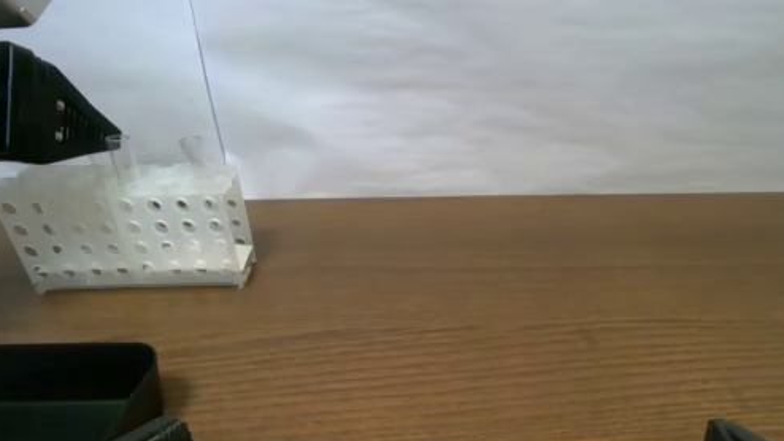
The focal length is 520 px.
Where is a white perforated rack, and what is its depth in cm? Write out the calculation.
Location: (156, 232)
Endpoints: (6, 230), (249, 223)
Span in pixels = sqrt((249 - 6)^2 + (230 - 223)^2) = 243 px
Physical span: about 19.0 cm
Depth = focal length * physical span / span in pixels = 520 * 19.0 / 243 = 40.7 cm
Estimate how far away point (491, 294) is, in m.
0.450
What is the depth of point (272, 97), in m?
0.555
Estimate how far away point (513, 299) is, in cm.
44.3
